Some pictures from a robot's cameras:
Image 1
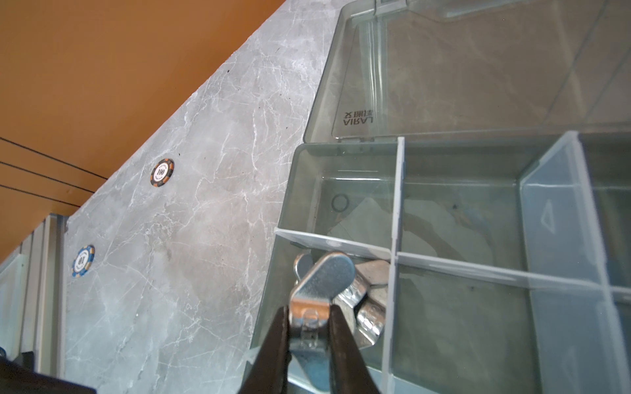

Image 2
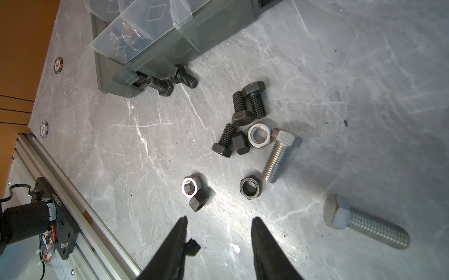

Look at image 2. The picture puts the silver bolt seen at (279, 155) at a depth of 15 cm.
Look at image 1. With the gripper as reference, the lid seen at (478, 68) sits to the right.
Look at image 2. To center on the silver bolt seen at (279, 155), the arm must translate right.
